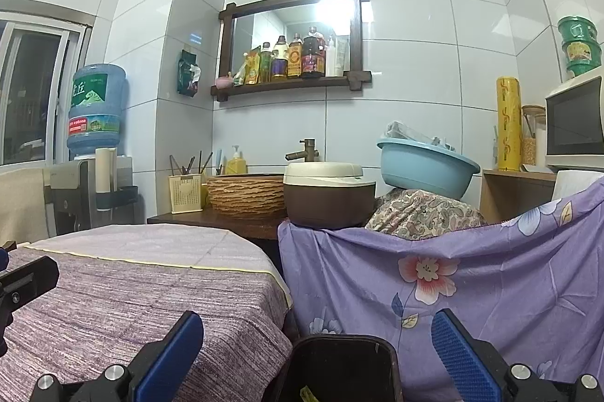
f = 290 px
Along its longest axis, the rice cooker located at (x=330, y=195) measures 0.27 metres.
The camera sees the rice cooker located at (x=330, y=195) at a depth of 0.76 metres.
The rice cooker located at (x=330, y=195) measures 0.18 metres across.
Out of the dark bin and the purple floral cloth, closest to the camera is the purple floral cloth.
